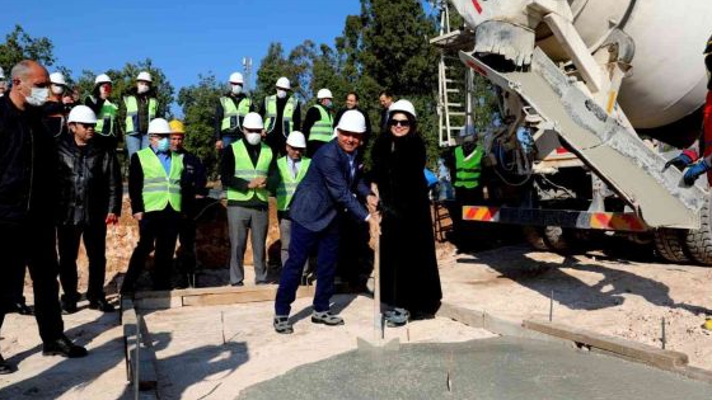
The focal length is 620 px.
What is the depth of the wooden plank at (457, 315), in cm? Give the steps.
Endpoints: (438, 310), (484, 323)
Physical size ≈ 38.3 cm
Size in the image = sqrt((484 - 438)^2 + (323 - 310)^2) = 48 px
Depth = focal length * physical size / size in the image = 620 * 38.3 / 48 = 494.7 cm
